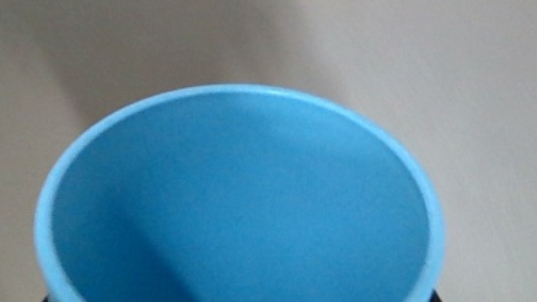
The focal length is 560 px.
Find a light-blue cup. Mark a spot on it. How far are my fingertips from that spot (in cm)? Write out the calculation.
Where the fingertips would meet: at (246, 276), depth ≈ 16.4 cm
Light-blue cup: at (240, 237), depth ≈ 15.8 cm
Ahead = object depth - fingertip depth = 15.8 - 16.4 = -0.6 cm
Right of the fingertips ≈ -0.1 cm
Down from the fingertips ≈ -1.3 cm
Distance = √(ahead² + right² + down²) = √((-0.6)² + (-0.1)² + (-1.3)²) = 1.4 cm
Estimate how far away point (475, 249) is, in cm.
26.6
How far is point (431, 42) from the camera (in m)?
0.255
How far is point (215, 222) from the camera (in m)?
0.155
